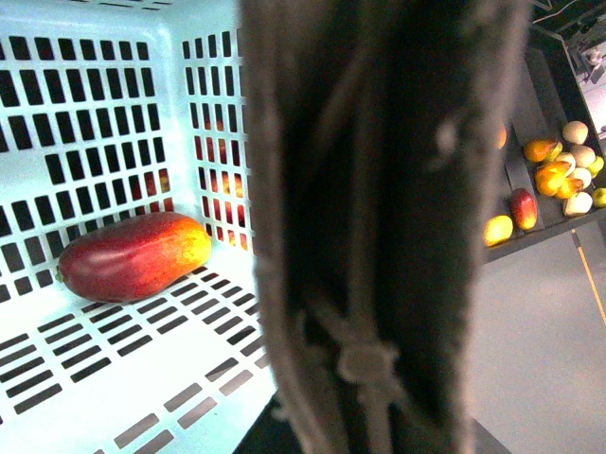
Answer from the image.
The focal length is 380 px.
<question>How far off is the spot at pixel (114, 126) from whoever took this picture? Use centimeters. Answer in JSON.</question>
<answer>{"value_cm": 28.4}</answer>
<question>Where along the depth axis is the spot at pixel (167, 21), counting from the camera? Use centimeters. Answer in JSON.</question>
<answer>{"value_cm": 28.1}</answer>
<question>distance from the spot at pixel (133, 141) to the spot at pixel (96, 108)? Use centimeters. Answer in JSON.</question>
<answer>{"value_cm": 3.5}</answer>
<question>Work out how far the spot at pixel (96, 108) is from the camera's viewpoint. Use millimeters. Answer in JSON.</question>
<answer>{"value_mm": 271}</answer>
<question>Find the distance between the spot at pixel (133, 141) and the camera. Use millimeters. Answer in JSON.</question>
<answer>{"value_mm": 296}</answer>
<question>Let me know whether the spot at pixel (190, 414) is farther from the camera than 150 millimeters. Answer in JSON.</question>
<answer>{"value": true}</answer>
